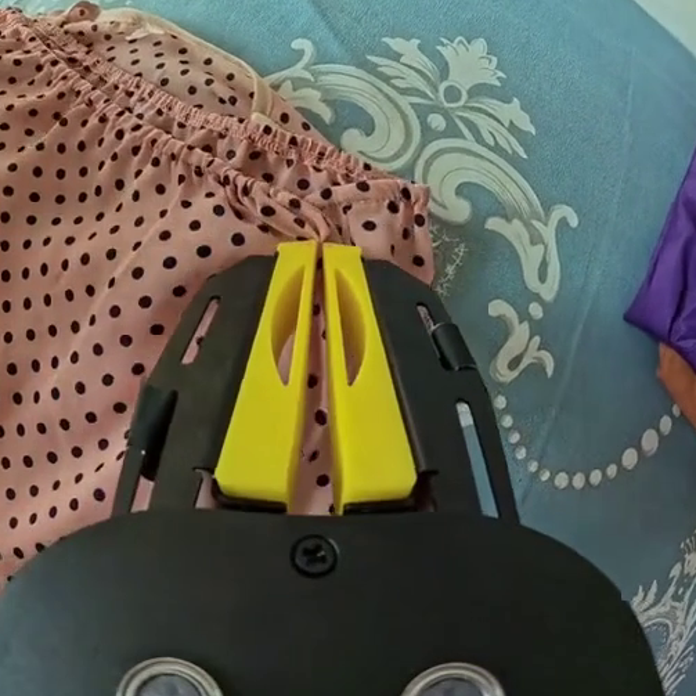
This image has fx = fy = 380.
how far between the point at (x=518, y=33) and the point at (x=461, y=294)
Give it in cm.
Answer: ~29.4 centimetres.
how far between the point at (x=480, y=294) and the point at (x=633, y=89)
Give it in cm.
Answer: ~33.1 centimetres.
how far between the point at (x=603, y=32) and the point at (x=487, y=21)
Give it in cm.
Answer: ~17.6 centimetres.
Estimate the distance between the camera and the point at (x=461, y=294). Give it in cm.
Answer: ~27.7 centimetres.
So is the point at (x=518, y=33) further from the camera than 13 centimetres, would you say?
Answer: Yep.
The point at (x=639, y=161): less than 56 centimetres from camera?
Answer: Yep.
